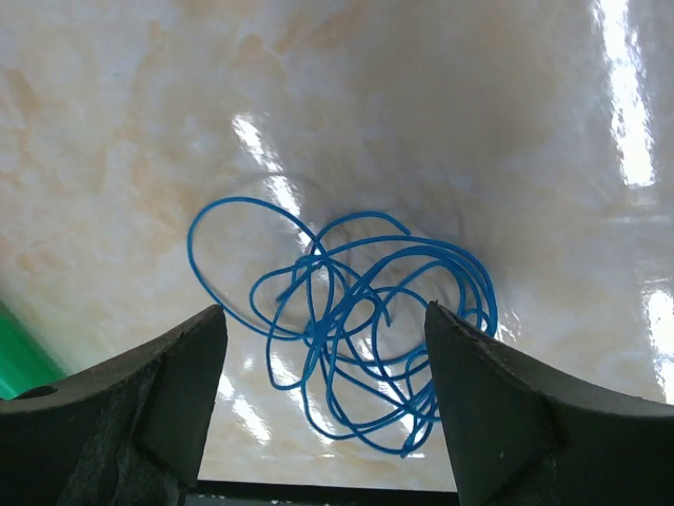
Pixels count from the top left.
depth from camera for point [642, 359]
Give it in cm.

~15.4 cm

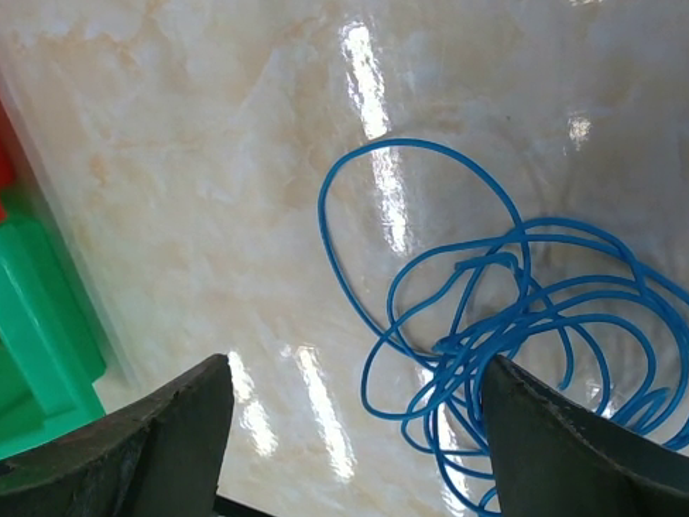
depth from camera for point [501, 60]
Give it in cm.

~13.6 cm

